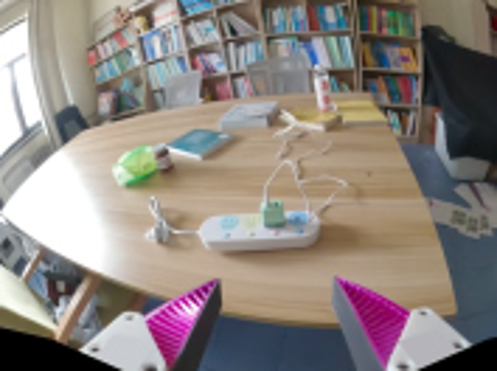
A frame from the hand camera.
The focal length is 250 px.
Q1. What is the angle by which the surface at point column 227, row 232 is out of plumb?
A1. 89°.

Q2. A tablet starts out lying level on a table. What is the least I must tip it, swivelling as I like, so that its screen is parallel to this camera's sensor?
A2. 56°.

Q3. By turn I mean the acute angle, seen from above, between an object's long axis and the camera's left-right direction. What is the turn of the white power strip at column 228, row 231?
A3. 5°.

